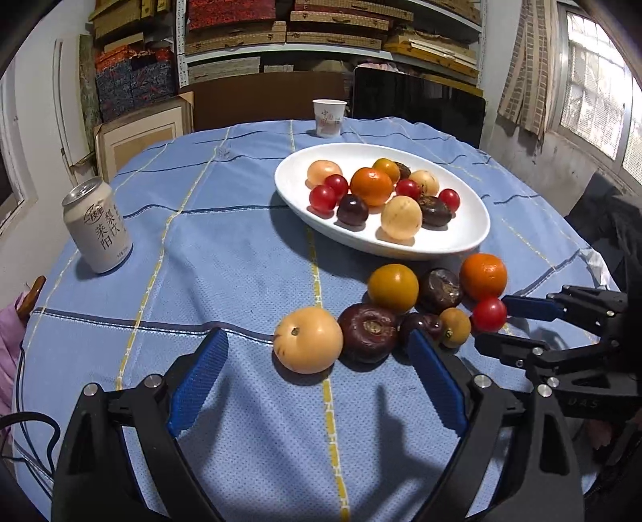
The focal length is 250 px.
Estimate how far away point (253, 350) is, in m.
0.150
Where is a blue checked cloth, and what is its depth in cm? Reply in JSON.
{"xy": [224, 248], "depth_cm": 22.3}
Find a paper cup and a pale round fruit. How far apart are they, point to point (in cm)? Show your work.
Paper cup: pixel (328, 118), depth ≈ 45.7 cm
Pale round fruit: pixel (308, 339), depth ≈ 13.0 cm
Offset across the image ≈ 35.1 cm
Depth offset = 45.7 - 13.0 = 32.7 cm
Distance = √(offset across the image² + depth offset²) = √(35.1² + 32.7²) = 48.0 cm
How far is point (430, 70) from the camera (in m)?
1.092
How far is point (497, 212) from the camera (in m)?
0.309
